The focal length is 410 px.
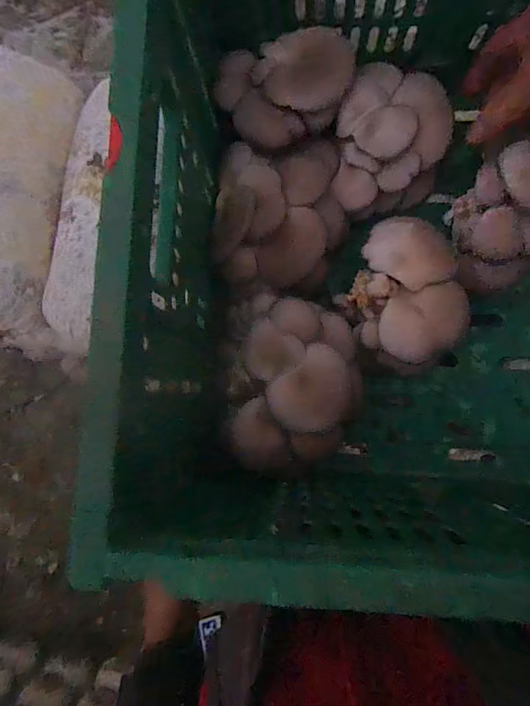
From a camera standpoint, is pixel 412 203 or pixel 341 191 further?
pixel 412 203

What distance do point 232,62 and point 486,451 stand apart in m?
0.401

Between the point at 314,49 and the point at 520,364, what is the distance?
0.323 m

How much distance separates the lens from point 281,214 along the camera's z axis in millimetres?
317

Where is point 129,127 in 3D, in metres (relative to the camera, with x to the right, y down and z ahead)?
(-0.063, -0.104, 0.190)

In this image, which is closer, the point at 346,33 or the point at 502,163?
the point at 502,163

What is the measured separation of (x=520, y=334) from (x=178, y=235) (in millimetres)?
318

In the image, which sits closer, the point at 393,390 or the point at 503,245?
the point at 503,245

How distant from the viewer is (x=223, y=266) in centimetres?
33.2

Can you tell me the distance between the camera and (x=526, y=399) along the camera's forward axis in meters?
0.374

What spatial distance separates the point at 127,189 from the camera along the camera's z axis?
0.616ft

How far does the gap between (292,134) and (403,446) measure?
28.9cm

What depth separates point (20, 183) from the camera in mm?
450

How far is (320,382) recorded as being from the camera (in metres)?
0.282

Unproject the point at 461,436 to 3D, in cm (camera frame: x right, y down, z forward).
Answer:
(17.8, 7.6, 37.2)

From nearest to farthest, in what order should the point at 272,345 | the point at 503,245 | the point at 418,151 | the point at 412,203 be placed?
the point at 272,345, the point at 503,245, the point at 418,151, the point at 412,203

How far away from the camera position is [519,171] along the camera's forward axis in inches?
11.33

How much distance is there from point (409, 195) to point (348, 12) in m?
0.152

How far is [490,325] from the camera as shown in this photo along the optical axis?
37.9 cm

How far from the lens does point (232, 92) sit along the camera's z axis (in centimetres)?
34.3

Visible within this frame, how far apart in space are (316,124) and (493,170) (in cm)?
14.4

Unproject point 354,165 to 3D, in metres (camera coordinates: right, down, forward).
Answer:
(0.076, -0.159, 0.348)

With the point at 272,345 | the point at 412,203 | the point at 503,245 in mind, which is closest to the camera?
the point at 272,345
